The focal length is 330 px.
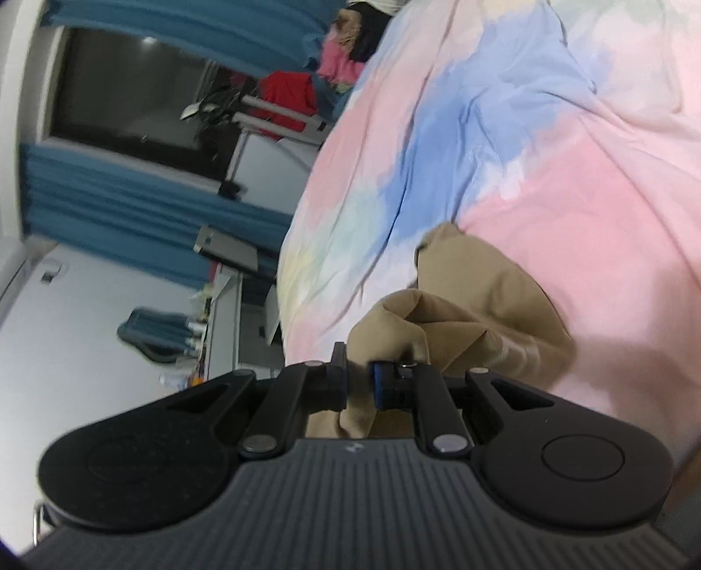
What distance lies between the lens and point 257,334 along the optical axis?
211.7 cm

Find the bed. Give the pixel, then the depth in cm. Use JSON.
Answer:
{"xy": [570, 176], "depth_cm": 22.9}

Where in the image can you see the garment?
[482,298]

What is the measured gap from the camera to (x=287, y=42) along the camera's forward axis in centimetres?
131.9

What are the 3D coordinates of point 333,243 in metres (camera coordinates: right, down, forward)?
(-0.044, -0.060, 0.615)

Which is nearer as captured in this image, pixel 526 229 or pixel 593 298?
pixel 593 298

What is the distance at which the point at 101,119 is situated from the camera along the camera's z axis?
141.1cm

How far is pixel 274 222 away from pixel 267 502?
6.641 feet

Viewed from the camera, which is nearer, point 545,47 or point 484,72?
point 545,47

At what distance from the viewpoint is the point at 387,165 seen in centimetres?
50.6

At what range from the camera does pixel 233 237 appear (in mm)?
1761

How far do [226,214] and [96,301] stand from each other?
1.026 m

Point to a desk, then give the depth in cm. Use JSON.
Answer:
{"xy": [228, 307], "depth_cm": 167.3}

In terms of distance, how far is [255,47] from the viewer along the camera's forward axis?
1293mm

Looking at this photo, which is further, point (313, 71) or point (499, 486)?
point (313, 71)

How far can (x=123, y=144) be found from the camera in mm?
1561

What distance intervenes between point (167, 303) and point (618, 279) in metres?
2.229

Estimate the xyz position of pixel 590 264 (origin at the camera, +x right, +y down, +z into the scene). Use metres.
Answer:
(0.177, -0.008, 0.202)

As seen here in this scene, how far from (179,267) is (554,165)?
224.1 cm

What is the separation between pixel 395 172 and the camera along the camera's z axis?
0.484 meters
